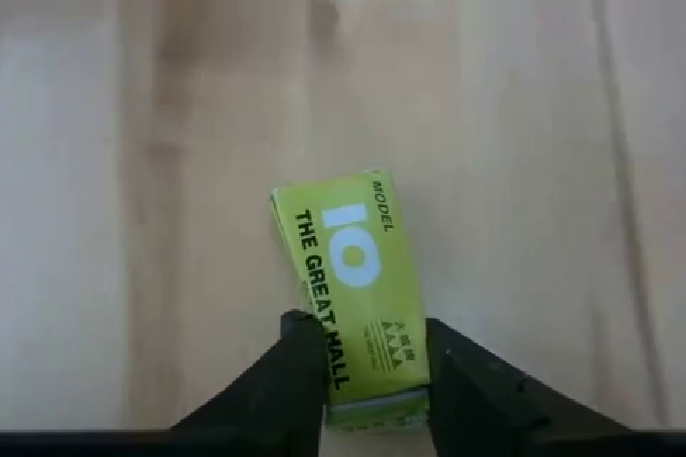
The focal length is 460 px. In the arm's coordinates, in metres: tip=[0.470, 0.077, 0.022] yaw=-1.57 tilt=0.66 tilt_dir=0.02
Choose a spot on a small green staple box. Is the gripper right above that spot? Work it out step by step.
Small green staple box: at (353, 304)
Where the gripper would land: (373, 337)
Gap right in the image ≈ -0.005 m
Gap up in the image ≈ 0.006 m
Image right, in the arm's axes = (cos(yaw), sin(yaw)) = (cos(-1.57), sin(-1.57)) = (0.001, -1.000)
Image up, in the arm's axes = (-sin(yaw), cos(yaw)) = (1.000, 0.001)
Move = gap right * image right + gap up * image up = -0.005 * (0.001, -1.000) + 0.006 * (1.000, 0.001) = (0.006, 0.005) m
Target = tip + move = (0.470, 0.077) + (0.006, 0.005) = (0.476, 0.082) m
Distance to move = sqrt(0.006^2 + 0.005^2) = 0.008 m
Lined up (within 0.02 m)? 0.008 < 0.02, so yes
